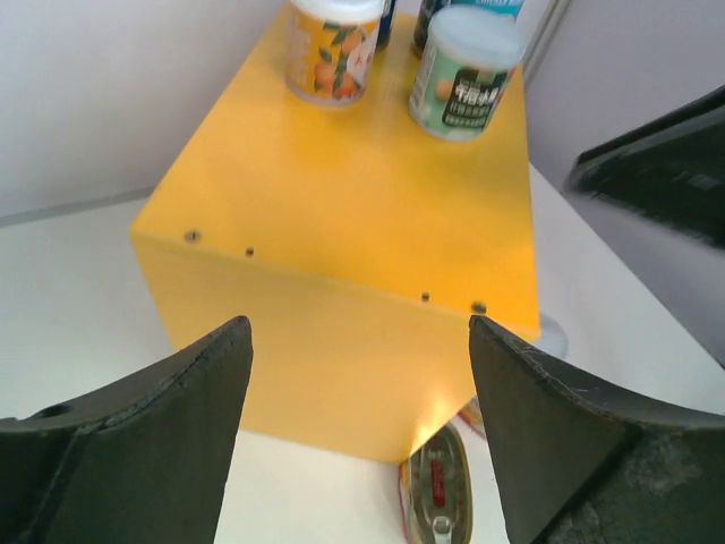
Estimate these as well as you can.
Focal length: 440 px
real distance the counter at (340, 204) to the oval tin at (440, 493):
14 in.
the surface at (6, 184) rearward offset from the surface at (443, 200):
12 in.
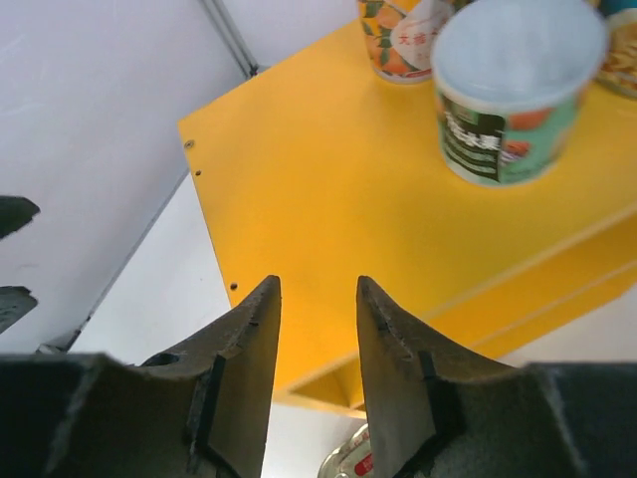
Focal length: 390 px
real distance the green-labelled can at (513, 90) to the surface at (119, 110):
29 in.
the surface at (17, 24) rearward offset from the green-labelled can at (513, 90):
16 in.
